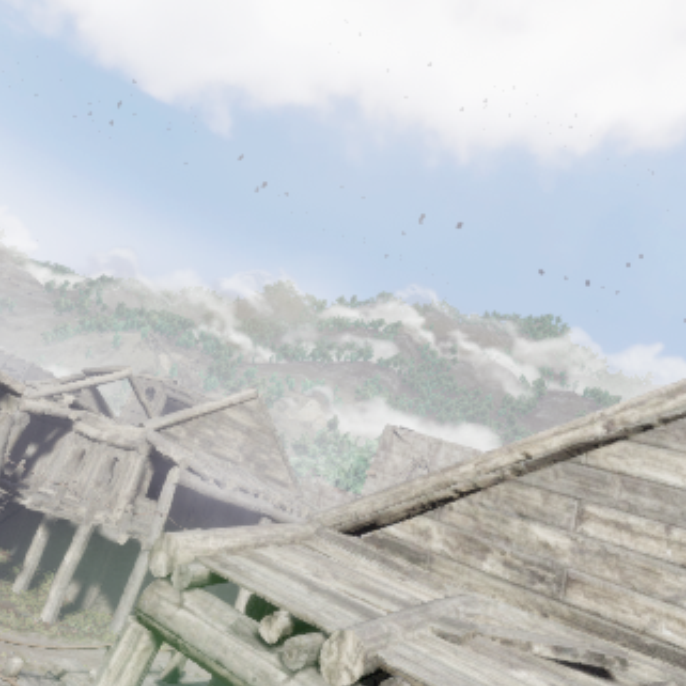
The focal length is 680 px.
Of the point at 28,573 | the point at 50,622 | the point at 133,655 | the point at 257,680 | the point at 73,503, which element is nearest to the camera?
the point at 257,680

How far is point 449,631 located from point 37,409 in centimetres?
2168

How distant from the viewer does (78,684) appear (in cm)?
881

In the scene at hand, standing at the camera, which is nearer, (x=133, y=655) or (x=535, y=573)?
(x=133, y=655)

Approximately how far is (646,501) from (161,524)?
52.9 feet

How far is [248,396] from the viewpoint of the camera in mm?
25964

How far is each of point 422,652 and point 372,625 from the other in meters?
0.45

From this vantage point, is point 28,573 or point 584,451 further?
point 28,573

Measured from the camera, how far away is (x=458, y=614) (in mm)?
6648

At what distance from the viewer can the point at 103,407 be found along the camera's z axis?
36.4 m

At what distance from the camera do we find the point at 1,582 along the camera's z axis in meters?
19.4

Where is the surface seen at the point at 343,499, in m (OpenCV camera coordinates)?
(-0.19, 9.82, 41.94)

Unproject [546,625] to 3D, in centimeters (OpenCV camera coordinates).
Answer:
(192, 276, 672)

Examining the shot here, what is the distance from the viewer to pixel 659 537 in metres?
6.82

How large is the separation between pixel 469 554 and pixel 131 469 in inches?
646

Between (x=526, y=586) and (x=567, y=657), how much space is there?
49.0 inches

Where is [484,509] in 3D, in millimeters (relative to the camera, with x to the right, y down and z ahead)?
(1538, 1911, 7799)

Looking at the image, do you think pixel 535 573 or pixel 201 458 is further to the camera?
pixel 201 458

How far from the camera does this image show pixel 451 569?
7.73 m

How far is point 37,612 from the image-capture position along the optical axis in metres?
17.7

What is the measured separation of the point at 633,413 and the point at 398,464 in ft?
109

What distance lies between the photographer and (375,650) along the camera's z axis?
5312 millimetres

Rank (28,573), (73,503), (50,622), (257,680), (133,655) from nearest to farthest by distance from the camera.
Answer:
1. (257,680)
2. (133,655)
3. (50,622)
4. (28,573)
5. (73,503)
